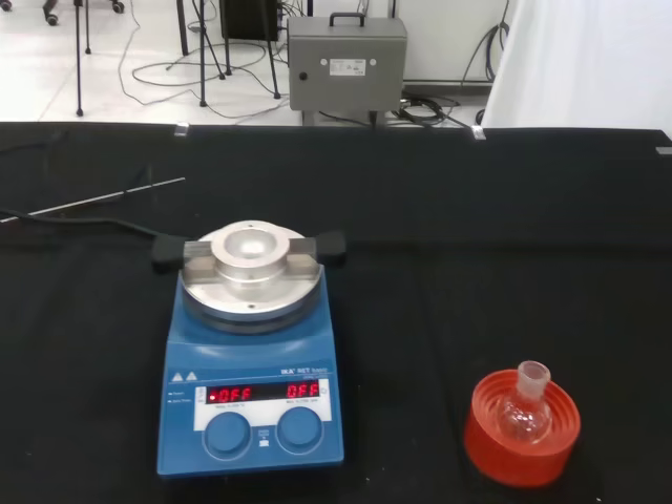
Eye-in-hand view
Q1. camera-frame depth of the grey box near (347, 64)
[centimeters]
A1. about 224.5 centimeters

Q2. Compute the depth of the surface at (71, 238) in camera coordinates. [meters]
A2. about 0.813 meters

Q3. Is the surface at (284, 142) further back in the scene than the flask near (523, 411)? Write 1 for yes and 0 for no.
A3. 1

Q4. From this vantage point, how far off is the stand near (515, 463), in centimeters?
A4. about 55.1 centimeters

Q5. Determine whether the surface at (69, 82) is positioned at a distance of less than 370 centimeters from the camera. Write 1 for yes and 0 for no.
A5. 1

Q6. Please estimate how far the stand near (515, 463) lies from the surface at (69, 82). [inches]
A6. about 107.1 inches

